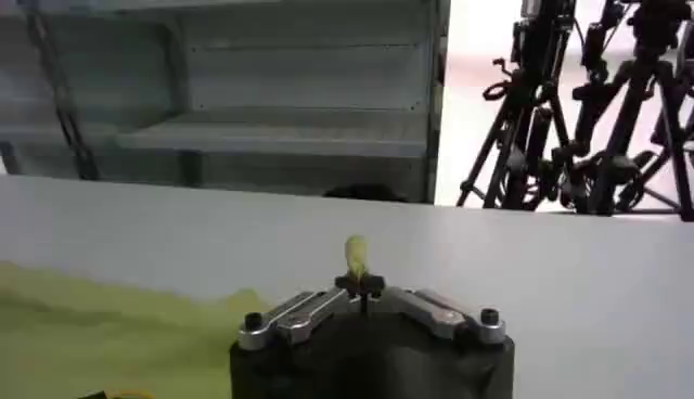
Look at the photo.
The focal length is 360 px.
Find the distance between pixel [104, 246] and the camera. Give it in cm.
35.4
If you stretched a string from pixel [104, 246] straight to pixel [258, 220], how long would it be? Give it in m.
0.154
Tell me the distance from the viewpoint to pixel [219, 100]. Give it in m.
1.280
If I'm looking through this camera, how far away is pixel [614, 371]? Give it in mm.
219
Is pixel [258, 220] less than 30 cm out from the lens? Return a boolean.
False
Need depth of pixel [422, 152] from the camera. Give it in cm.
86.3
